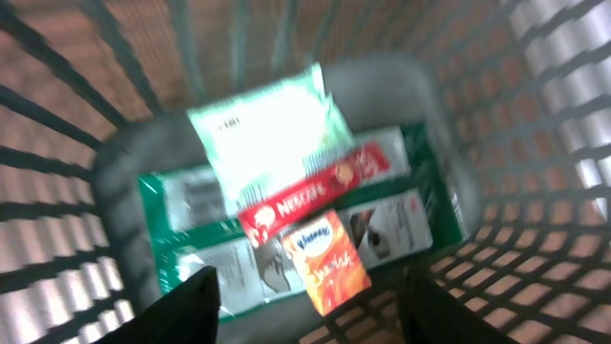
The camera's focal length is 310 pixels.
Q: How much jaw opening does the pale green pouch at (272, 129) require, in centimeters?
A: 9 cm
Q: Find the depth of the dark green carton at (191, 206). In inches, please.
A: 11 in
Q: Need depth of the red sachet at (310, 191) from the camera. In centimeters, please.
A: 29 cm
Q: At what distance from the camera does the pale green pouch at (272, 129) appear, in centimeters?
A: 28 cm
